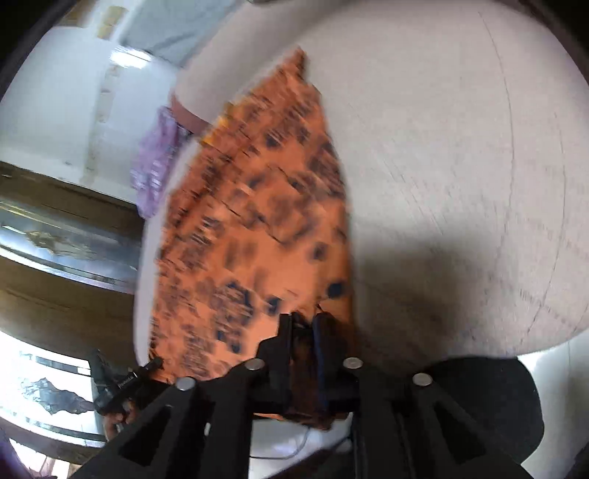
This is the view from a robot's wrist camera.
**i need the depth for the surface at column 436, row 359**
89 mm

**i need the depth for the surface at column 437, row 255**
101 mm

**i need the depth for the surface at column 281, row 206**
191 mm

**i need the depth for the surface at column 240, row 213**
236 mm

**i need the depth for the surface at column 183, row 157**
683 mm

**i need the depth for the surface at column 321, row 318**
110 mm

